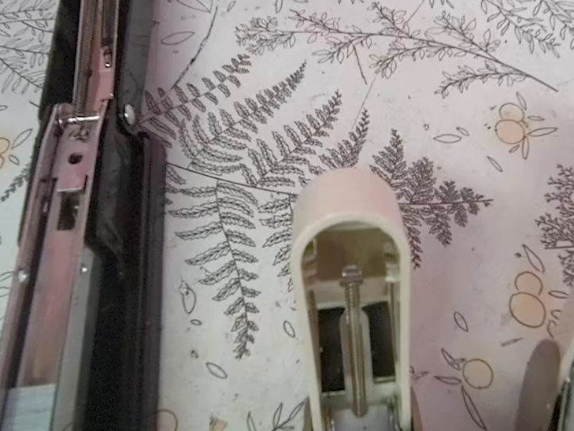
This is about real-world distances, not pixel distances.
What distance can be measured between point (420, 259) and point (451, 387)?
0.121 ft

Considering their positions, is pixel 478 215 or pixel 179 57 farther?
pixel 179 57

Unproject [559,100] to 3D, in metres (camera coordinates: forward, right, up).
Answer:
(0.179, 0.099, 0.039)

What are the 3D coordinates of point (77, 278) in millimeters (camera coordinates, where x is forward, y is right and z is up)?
(142, -51, -15)

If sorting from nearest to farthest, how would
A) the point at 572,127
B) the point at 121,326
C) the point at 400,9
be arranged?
the point at 121,326, the point at 572,127, the point at 400,9

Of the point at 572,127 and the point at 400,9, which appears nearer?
the point at 572,127

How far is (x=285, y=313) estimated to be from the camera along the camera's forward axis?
0.521 feet

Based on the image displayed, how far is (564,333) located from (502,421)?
0.105ft

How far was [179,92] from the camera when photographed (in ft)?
0.656

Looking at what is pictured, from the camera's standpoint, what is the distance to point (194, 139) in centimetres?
19.0

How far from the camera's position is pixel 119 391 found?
13.9cm

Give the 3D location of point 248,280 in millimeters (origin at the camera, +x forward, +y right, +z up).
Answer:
(165, -11, -18)

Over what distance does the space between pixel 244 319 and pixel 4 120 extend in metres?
0.114

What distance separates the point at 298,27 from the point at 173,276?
0.101 metres

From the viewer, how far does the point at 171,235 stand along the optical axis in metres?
0.175

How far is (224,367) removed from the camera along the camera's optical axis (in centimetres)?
15.5

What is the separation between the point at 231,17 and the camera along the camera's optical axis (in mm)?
213

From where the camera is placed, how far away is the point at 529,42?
0.192m

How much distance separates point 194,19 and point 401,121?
0.300 feet

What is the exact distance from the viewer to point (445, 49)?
0.195 meters

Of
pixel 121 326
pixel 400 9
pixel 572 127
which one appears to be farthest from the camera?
pixel 400 9

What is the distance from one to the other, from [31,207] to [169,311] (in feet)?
0.148

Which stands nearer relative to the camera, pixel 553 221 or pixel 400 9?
pixel 553 221
